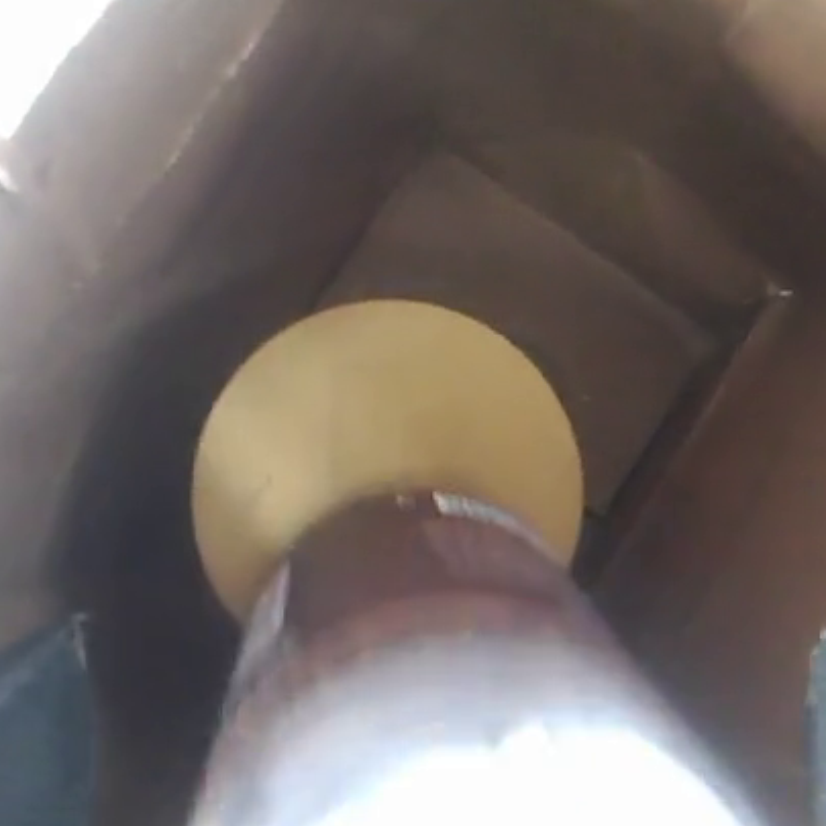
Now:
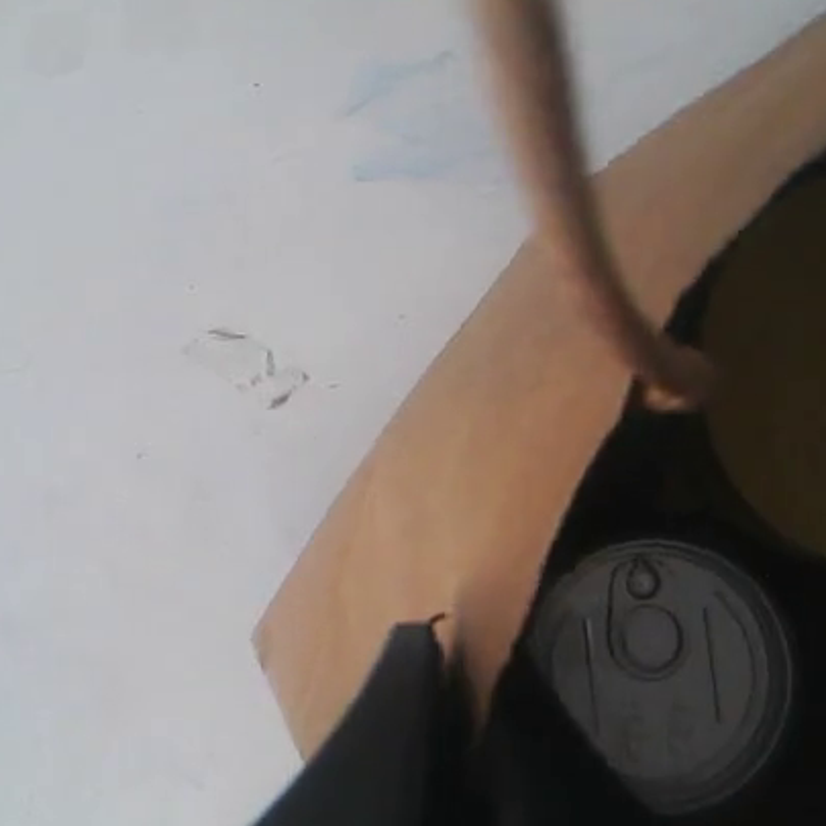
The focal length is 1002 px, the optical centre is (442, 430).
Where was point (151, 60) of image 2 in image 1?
out of view
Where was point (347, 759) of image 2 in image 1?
on the gripper
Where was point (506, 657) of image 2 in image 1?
on the gripper
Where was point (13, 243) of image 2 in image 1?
out of view
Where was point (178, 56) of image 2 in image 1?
out of view
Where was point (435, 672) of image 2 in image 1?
on the gripper
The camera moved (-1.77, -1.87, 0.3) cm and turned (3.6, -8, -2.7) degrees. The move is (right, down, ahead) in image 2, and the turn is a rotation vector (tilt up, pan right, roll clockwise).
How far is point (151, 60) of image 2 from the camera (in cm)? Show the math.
In image 1: out of view, so can't triangulate
Depth by eye ≈ 46.1 cm
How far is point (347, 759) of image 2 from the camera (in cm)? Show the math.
In image 1: it moves with the camera, so can't triangulate
Depth by eye ≈ 8.6 cm
